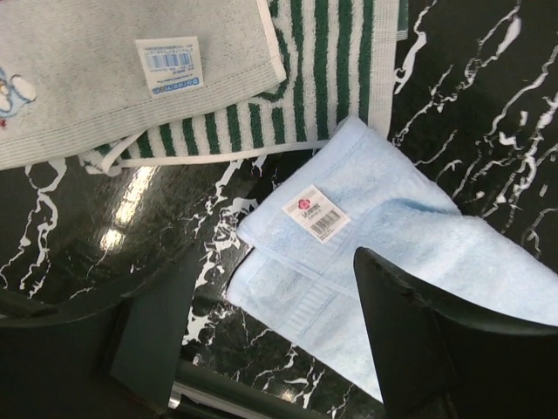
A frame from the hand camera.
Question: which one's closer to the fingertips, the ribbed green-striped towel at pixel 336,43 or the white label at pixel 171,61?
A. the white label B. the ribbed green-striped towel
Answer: A

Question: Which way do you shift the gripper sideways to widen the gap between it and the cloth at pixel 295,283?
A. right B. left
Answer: B

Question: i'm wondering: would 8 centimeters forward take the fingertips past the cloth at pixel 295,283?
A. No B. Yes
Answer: B

